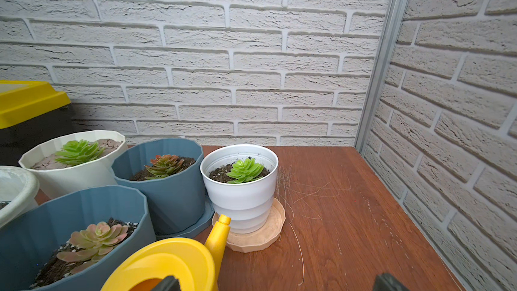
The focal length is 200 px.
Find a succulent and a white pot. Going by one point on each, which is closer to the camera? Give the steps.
Succulent: pixel (79, 152), depth: about 34.6 cm
White pot: pixel (243, 201), depth: about 30.7 cm
Compare the depths: 30.7 < 34.6
Closer: white pot
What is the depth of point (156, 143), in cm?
38.7
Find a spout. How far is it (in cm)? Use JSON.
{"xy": [215, 244], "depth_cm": 23.0}
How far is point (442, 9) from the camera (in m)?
0.404
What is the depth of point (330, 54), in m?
0.577
